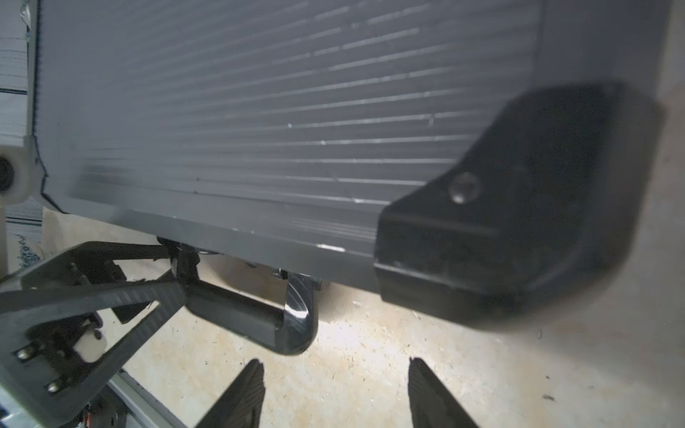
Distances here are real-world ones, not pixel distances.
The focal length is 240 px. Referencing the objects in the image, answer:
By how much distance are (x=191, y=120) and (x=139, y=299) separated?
107mm

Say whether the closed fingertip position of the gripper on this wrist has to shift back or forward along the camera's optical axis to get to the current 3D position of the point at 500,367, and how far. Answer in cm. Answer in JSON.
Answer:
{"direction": "forward", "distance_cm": 3.2}

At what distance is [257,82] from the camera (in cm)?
7.8

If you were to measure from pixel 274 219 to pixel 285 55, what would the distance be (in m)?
0.046

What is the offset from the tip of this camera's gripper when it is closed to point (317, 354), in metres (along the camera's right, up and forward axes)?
(-0.016, -0.040, 0.082)

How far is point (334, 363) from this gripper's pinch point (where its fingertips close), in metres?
0.087

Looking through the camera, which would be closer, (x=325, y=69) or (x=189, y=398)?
(x=325, y=69)

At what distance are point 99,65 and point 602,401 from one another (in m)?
0.293

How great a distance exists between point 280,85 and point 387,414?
18.0 centimetres

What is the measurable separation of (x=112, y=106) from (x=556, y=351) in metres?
0.249

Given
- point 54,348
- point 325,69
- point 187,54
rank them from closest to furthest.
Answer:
point 325,69 < point 187,54 < point 54,348

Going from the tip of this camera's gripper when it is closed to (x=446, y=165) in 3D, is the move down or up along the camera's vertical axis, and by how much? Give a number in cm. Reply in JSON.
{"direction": "up", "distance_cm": 6.2}

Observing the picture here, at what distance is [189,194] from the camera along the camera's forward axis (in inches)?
3.74

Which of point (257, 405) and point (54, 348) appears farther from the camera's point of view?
point (54, 348)

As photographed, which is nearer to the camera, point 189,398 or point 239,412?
point 239,412

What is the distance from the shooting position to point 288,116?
0.072m

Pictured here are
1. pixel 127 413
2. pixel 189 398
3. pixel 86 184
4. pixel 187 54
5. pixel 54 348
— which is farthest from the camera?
pixel 127 413

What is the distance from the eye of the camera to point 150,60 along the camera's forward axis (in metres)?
0.107

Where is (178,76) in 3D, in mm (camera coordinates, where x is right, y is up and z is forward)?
(-65, 55, 97)

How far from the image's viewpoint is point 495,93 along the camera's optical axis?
0.161 ft

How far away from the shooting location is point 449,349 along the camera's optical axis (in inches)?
5.42

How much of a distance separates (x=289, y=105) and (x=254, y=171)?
0.89 inches

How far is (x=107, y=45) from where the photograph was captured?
0.123 meters

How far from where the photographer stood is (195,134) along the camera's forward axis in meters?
0.093

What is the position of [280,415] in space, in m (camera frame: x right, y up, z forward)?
(-0.047, -0.145, 0.192)

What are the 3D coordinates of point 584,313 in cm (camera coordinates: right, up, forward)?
(11.5, -4.0, 11.2)

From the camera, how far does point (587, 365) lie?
0.112 m
